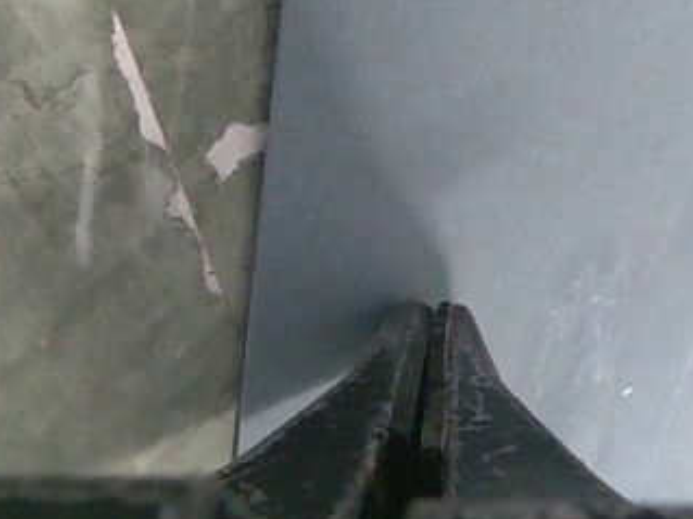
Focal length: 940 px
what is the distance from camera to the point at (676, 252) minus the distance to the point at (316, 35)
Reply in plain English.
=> Roughly 65 millimetres farther from the camera.
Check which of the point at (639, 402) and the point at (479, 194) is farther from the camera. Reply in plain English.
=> The point at (639, 402) lies farther out.
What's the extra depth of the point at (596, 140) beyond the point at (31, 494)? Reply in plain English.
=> About 115 millimetres further away.
